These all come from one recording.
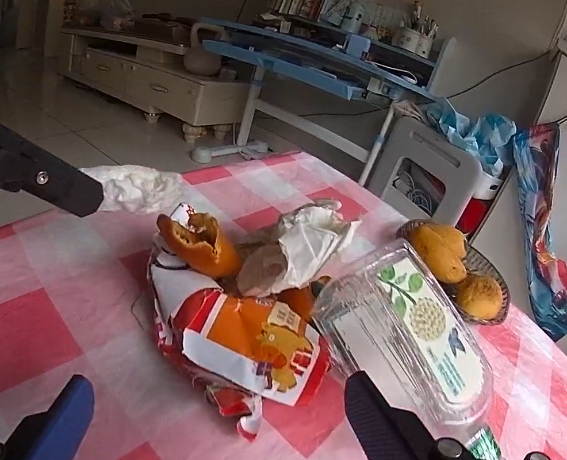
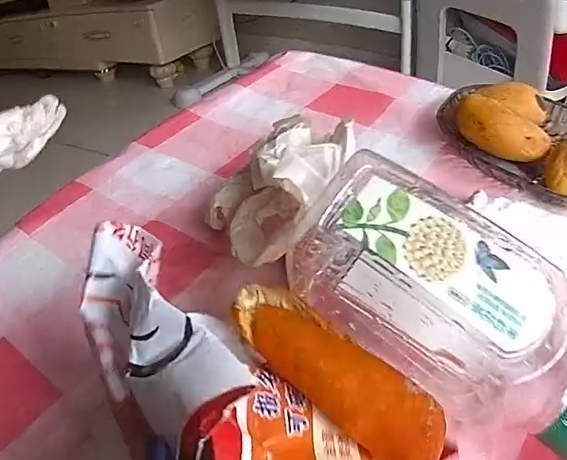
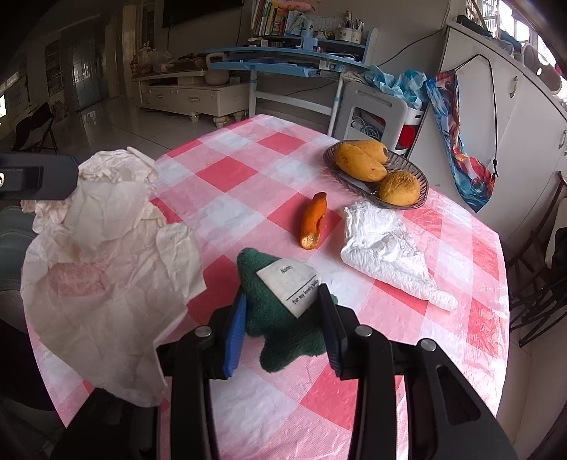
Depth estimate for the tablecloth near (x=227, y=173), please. 24.6cm
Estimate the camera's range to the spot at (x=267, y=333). 9.9cm
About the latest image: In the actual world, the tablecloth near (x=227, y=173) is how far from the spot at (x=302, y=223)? 11.7cm
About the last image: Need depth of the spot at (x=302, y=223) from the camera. 19.4cm
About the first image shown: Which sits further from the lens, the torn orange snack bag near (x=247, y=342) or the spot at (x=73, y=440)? the torn orange snack bag near (x=247, y=342)
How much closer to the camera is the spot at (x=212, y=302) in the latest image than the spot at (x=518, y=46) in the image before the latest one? 79.7cm
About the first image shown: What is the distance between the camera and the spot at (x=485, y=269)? 36.7cm
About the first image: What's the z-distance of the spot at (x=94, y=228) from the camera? 23.1cm
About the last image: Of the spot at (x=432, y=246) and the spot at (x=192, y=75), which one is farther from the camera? the spot at (x=192, y=75)
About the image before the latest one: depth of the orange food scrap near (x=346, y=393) 15.7cm
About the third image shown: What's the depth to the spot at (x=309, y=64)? 69.8cm
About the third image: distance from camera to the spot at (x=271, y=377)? 11.6cm
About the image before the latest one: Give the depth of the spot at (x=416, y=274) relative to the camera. 15.9cm
